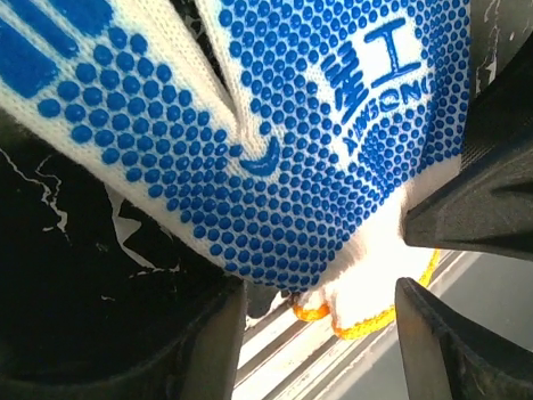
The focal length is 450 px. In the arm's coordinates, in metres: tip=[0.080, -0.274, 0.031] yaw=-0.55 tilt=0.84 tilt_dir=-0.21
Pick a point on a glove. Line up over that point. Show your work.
Glove: at (288, 174)
Going straight down, the gripper lands at: (319, 285)
Offset right in the picture ~ -0.006 m
Offset up in the picture ~ 0.043 m
Picture right, in the arm's axes = (cos(yaw), sin(yaw)) = (cos(-0.55), sin(-0.55)) = (0.853, -0.523)
Picture up, in the arm's axes = (-sin(yaw), cos(yaw)) = (0.523, 0.853)
Move = offset right * picture right + offset up * picture up = -0.006 * (0.853, -0.523) + 0.043 * (0.523, 0.853) = (0.017, 0.040) m
Goal = tip + move = (0.080, -0.274) + (0.017, 0.040) = (0.097, -0.234) m
Distance to move = sqrt(0.017**2 + 0.040**2) = 0.043 m
Lined up before moving (within 0.02 m)? 0.043 >= 0.02, so no
